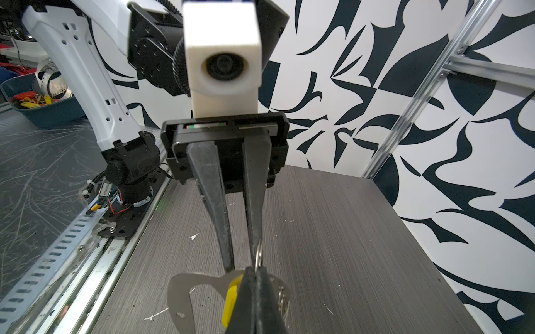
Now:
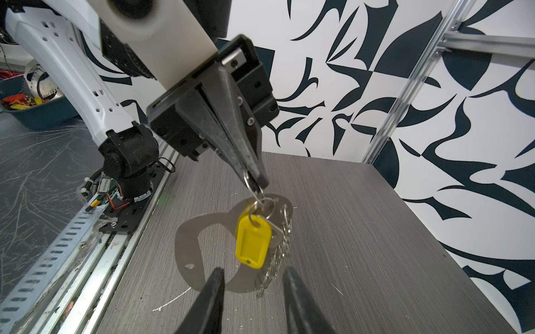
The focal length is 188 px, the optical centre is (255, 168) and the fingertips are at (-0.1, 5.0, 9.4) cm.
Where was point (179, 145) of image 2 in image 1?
[178, 171]
